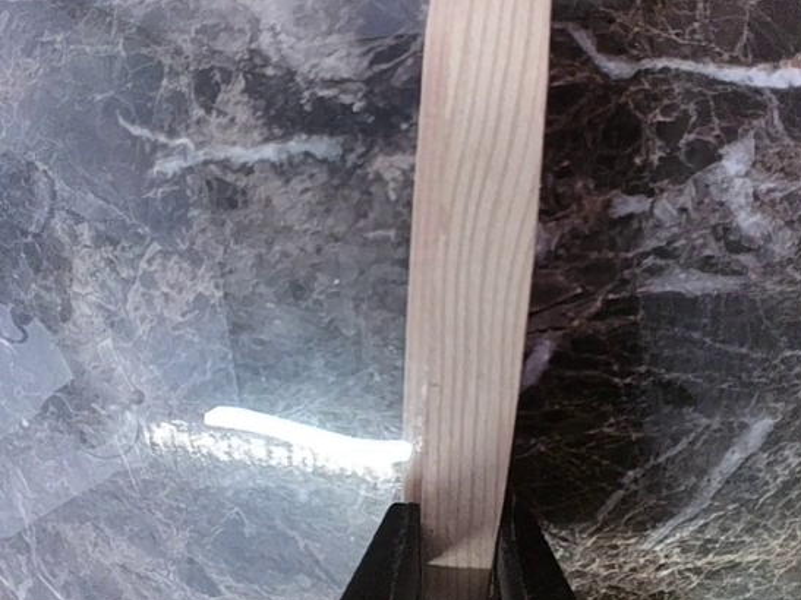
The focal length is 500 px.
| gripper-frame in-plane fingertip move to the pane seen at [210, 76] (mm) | left 53 and up 84 |
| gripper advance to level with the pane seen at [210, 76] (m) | 0.040 |
